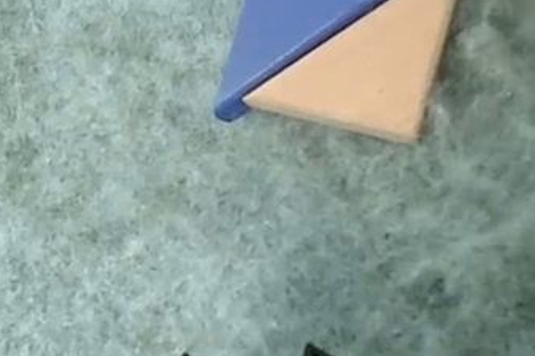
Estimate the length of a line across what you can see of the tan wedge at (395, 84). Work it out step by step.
True size ≈ 2.3 cm
Edges: (354, 22), (422, 125)
Size in pixels = √((422 − 354)² + (125 − 22)²) = 123 px
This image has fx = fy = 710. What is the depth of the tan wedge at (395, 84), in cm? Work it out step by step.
Depth = focal length × true size / size in pixels = 710 × 2.3 / 123 = 13.3 cm
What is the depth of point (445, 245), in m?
0.13
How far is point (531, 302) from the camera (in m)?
0.13
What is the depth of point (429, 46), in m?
0.13
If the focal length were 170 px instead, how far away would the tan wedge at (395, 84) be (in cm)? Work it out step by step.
Depth = focal length × true size / size in pixels = 170 × 2.3 / 123 = 3.2 cm
